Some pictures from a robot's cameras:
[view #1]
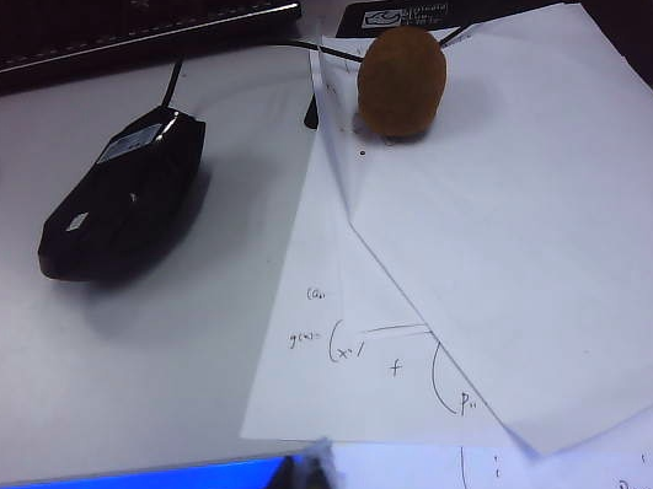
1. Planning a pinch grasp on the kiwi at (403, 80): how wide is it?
50 mm
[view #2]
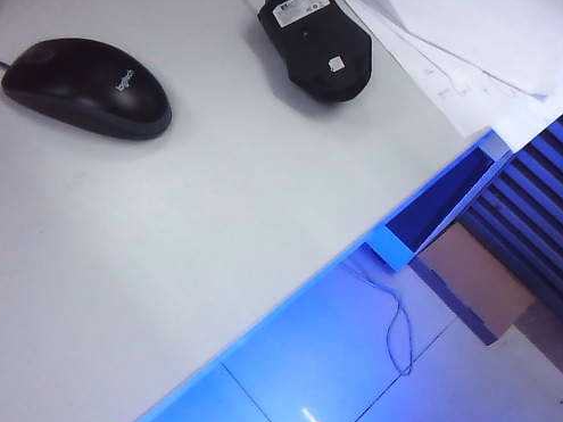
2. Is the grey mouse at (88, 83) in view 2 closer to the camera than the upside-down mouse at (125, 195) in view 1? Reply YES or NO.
NO
